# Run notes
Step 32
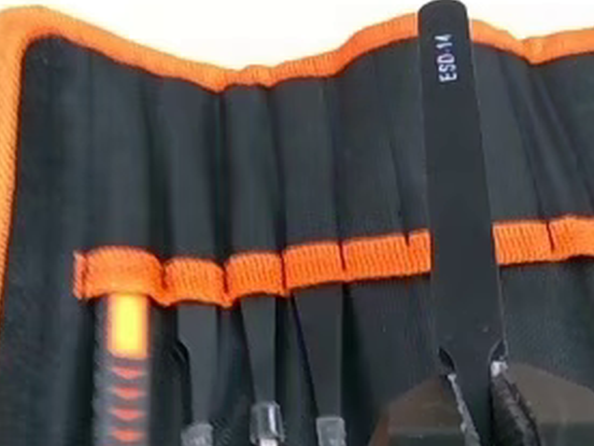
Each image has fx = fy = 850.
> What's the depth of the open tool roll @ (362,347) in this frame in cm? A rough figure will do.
18 cm
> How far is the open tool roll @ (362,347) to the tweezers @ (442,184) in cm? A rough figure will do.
7 cm
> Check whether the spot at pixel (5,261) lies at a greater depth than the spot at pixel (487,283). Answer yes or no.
Yes
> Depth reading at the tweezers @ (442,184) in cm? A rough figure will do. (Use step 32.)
12 cm
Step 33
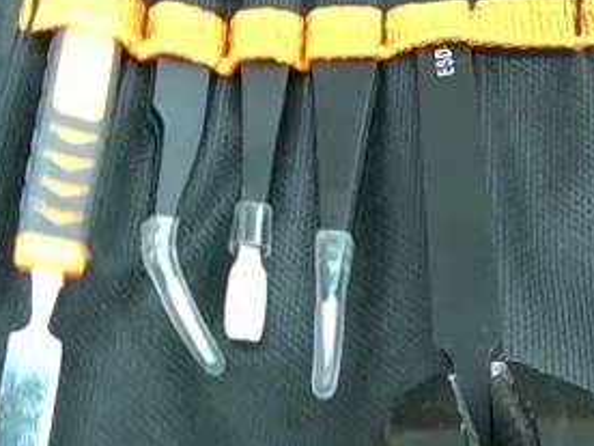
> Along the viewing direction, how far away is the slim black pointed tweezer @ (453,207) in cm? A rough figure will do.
11 cm
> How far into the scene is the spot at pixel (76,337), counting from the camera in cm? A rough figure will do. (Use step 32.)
18 cm
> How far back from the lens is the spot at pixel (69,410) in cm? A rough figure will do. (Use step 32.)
17 cm
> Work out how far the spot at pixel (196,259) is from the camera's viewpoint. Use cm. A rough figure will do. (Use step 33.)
13 cm
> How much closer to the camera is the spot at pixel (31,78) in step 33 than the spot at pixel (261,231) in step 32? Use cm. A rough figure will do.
6 cm
